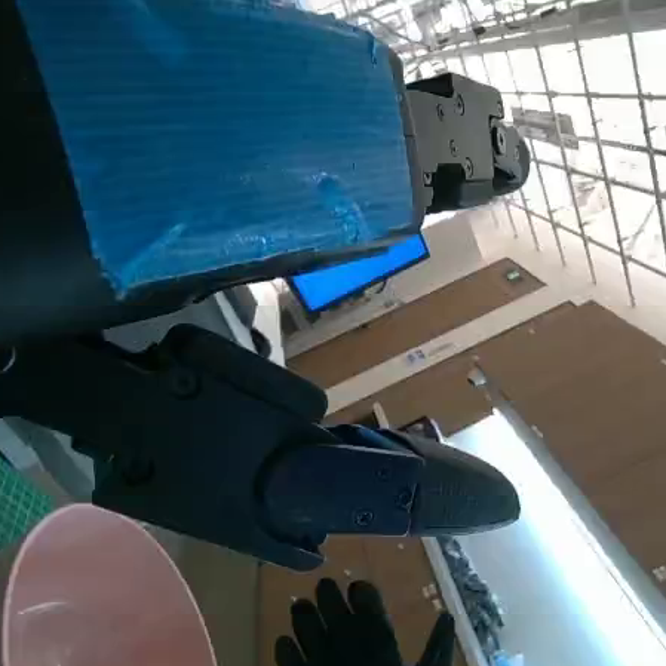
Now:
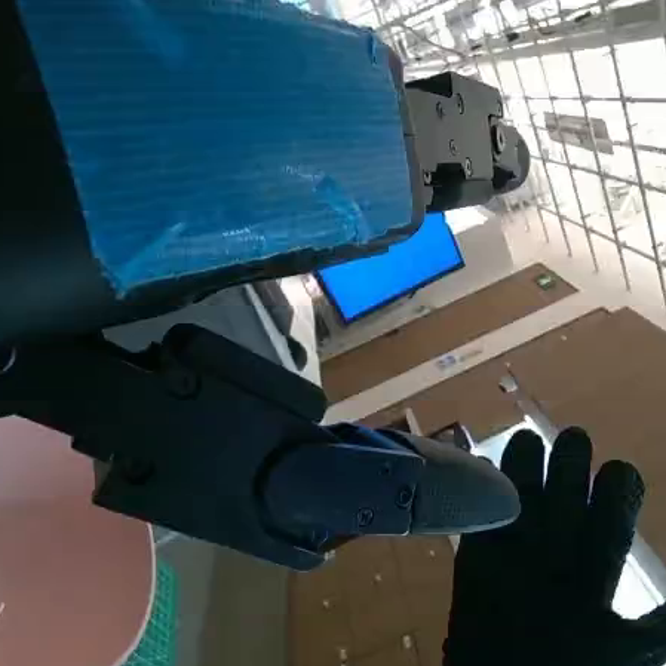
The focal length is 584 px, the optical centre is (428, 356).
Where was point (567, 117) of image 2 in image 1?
[533, 112]
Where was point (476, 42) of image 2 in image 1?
[444, 36]
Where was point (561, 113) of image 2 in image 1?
[528, 108]
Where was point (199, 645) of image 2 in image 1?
hidden
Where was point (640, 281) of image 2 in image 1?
[605, 275]
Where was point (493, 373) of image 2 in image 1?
[461, 367]
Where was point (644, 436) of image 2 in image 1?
[610, 427]
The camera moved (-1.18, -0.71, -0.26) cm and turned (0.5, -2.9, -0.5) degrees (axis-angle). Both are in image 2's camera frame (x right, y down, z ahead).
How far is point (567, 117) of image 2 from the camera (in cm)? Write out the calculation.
Match in image 1: (533, 112)
Lens distortion: small
Without the rotation = (533, 112) rotated by (-0.5, 2.9, 0.5) degrees = (566, 116)
Disparity in x = 566 - 567 = -1 px, too small to triangulate
Depth by eye: about 487.8 cm
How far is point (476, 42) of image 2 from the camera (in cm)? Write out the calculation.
Match in image 1: (444, 36)
Lens distortion: small
Without the rotation = (444, 36) rotated by (-0.5, 2.9, 0.5) degrees = (476, 42)
Disparity in x = 476 - 476 = 0 px, too small to triangulate
Depth by eye: about 519.6 cm
